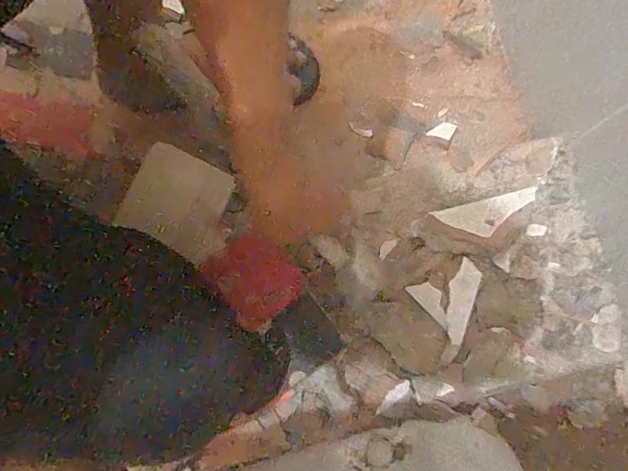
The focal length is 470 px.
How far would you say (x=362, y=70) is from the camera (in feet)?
2.109

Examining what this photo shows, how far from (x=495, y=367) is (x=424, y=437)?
0.108 metres

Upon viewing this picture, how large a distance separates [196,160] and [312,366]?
0.838 feet

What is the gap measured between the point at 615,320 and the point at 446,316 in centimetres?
18.9

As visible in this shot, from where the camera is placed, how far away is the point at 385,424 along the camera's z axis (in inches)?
19.85

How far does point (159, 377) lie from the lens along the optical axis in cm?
46.7

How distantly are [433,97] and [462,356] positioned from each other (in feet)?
1.126

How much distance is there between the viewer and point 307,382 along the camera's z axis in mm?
480

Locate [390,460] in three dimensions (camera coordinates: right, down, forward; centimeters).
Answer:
(8.1, 23.6, 48.4)

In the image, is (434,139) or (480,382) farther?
(434,139)

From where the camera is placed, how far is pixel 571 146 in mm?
524

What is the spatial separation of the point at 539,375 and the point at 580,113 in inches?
13.50

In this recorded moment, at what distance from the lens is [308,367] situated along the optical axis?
482 mm

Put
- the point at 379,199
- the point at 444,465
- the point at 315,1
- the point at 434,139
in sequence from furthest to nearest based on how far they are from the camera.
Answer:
1. the point at 315,1
2. the point at 434,139
3. the point at 379,199
4. the point at 444,465

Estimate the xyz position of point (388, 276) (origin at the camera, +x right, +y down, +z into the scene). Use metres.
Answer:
(0.083, 0.045, 0.517)

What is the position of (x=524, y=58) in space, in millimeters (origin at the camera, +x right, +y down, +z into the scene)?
(288, -242, 619)

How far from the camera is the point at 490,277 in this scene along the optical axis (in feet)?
1.672

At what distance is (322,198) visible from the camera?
0.534 metres

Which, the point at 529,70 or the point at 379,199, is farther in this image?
the point at 529,70

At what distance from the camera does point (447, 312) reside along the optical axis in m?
0.507

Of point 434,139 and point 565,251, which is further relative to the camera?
point 434,139

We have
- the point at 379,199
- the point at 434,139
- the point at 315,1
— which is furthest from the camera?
the point at 315,1
